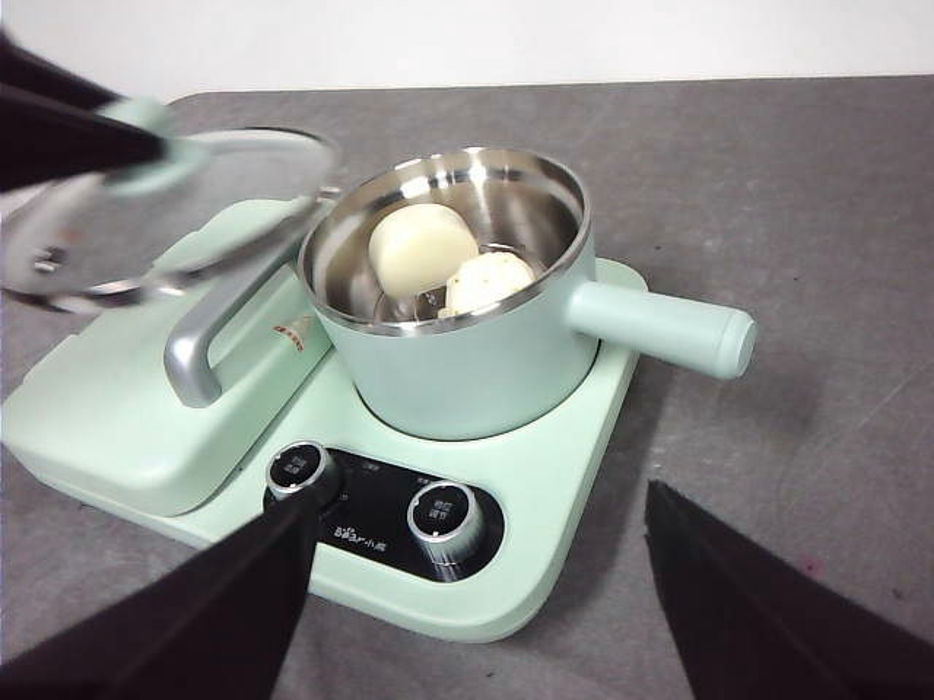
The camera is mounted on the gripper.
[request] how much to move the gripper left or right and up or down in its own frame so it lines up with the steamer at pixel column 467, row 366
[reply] left: 0.6 cm; down: 4.9 cm
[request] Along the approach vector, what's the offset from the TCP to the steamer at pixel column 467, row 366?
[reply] 18.2 cm
